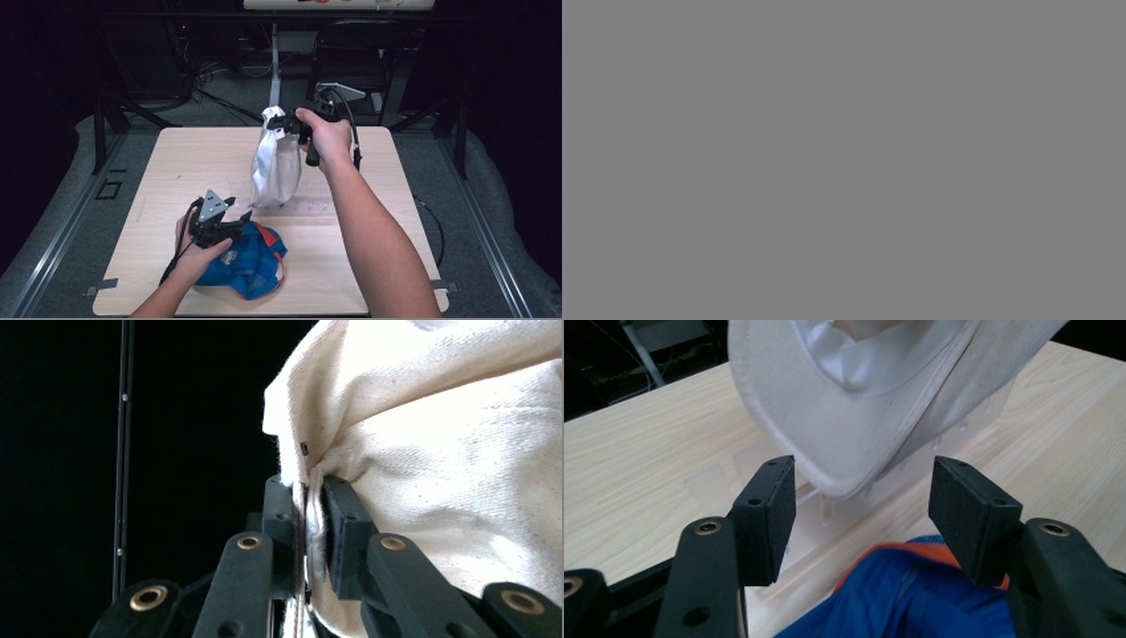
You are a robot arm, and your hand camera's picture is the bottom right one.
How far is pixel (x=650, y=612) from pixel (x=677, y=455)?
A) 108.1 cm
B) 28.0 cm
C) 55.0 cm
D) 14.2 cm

B) 28.0 cm

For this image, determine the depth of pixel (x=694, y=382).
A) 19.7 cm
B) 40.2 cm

B) 40.2 cm

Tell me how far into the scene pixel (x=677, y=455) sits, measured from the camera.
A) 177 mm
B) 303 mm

B) 303 mm

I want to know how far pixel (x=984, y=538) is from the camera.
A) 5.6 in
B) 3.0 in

B) 3.0 in

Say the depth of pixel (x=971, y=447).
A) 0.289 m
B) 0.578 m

A) 0.289 m

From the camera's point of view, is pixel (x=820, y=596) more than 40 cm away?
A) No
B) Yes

A) No

